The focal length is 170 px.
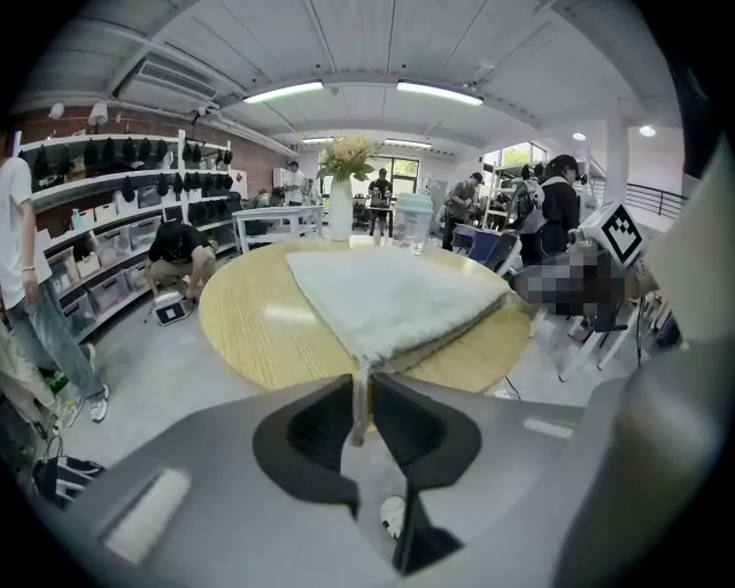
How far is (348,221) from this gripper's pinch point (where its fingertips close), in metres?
0.47

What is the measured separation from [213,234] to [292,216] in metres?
2.41

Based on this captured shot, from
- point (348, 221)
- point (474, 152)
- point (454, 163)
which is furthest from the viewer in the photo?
point (454, 163)

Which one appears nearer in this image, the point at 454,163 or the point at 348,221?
the point at 348,221

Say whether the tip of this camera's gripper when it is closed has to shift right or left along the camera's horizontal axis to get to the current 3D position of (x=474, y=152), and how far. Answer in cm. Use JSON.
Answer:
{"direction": "right", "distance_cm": 312.3}

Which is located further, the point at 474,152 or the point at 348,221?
the point at 474,152

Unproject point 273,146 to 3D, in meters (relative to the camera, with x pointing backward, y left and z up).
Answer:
(-3.646, 2.434, 3.986)

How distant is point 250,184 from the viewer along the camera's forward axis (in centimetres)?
350.9

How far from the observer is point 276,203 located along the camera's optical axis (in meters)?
2.22

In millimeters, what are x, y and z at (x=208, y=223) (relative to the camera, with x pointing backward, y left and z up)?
(-2095, 2424, 1059)

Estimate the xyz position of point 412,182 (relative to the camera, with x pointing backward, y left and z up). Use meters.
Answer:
(-4.813, -1.598, 3.416)

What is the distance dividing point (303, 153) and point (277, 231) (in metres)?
4.86

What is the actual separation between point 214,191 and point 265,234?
2.00 meters

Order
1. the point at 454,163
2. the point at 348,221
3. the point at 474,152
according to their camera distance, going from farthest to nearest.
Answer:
1. the point at 454,163
2. the point at 474,152
3. the point at 348,221

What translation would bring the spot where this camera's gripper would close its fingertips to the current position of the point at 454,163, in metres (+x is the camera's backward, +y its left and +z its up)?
(-4.389, -2.992, 4.188)

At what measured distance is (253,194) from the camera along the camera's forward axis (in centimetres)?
367.0

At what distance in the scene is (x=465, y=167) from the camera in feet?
14.82

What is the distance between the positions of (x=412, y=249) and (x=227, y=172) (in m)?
3.51

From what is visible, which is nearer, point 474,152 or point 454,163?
point 474,152

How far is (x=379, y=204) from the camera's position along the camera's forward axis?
361.4 cm

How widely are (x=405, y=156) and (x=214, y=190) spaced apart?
5154 mm

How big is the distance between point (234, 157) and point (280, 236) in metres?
3.55

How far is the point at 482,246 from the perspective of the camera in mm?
2096

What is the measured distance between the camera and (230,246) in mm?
2647

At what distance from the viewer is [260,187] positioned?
153.15 inches

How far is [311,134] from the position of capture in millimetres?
3596
